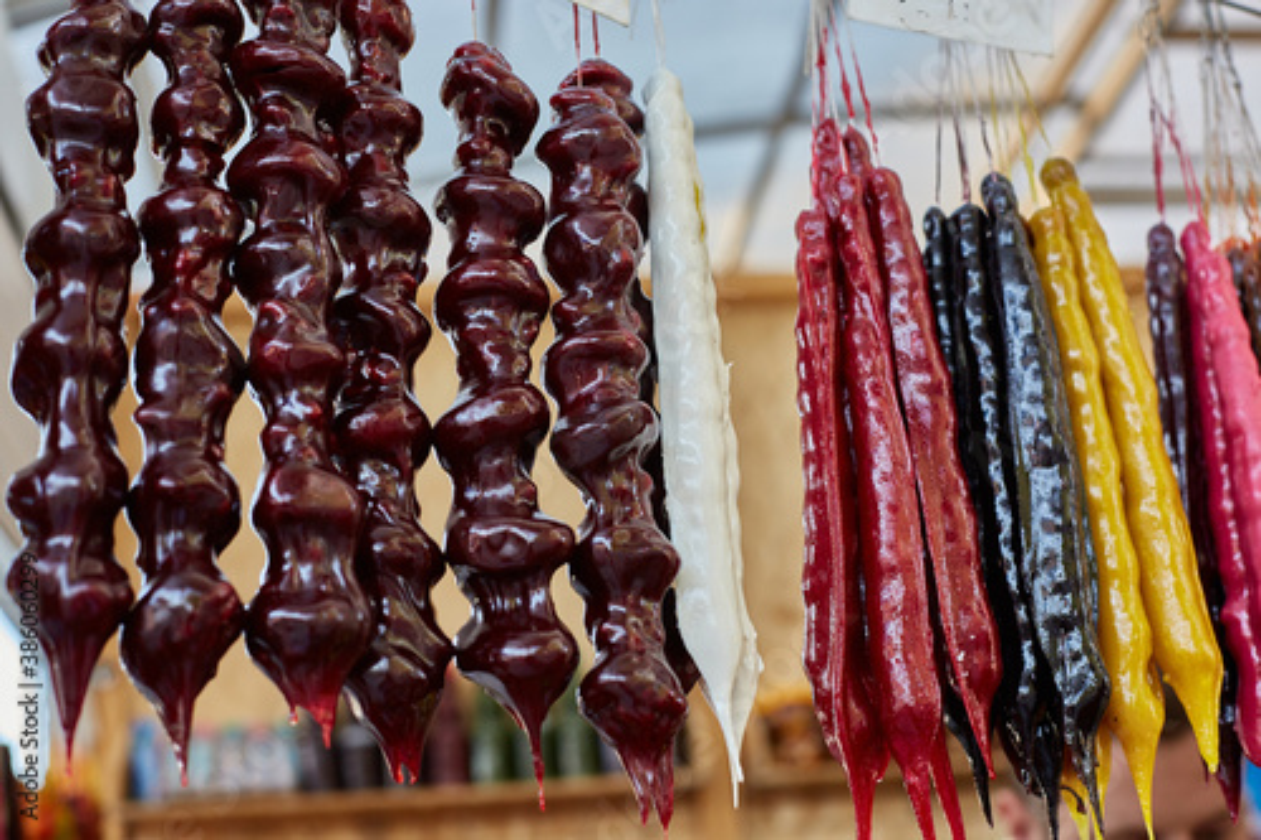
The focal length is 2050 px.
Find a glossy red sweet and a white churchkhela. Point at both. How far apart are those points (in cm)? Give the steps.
Glossy red sweet: pixel (609, 440), depth ≈ 70.7 cm
White churchkhela: pixel (697, 422), depth ≈ 74.6 cm
Difference across the image ≈ 3.2 cm
Depth difference = 74.6 - 70.7 = 3.9 cm
Distance = √(difference across the image² + depth difference²) = √(3.2² + 3.9²) = 5.0 cm
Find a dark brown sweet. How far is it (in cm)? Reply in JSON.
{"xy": [495, 399], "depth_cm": 69.8}
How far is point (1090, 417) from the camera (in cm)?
82.3
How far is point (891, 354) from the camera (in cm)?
80.1
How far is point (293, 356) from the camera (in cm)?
66.4
